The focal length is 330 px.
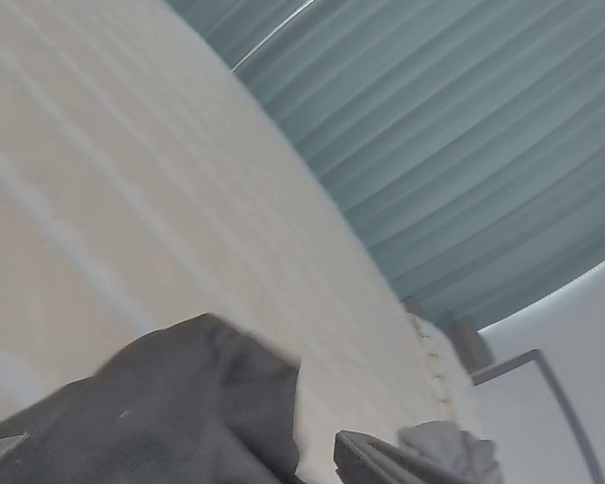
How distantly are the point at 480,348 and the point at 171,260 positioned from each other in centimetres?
173.9

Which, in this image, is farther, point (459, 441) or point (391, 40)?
point (391, 40)

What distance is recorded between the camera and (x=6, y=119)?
142mm

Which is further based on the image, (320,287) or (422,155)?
(422,155)

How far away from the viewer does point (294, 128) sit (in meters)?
1.418

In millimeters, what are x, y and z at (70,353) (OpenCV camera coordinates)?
(-97, 48, 113)

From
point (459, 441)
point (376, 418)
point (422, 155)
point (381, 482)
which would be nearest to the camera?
point (381, 482)

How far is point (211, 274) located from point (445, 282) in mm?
1634

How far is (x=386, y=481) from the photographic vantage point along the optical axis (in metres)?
0.072

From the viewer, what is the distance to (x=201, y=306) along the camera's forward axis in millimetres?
217

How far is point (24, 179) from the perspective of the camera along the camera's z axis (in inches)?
5.33

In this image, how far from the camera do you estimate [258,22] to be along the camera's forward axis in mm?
1248

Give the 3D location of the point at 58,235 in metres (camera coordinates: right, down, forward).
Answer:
(-0.123, -0.006, 0.139)

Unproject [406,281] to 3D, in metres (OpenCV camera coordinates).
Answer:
(0.515, 0.182, 1.675)

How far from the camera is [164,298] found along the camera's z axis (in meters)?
0.188

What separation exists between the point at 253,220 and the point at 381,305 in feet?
1.969

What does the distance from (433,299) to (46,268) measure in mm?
1802

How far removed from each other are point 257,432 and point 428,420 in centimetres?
74.5

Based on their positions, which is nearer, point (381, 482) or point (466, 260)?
point (381, 482)

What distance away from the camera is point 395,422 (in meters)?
0.498

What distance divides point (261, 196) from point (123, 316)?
0.340 metres

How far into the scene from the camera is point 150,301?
176 mm

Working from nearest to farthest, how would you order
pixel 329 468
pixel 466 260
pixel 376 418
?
pixel 329 468
pixel 376 418
pixel 466 260
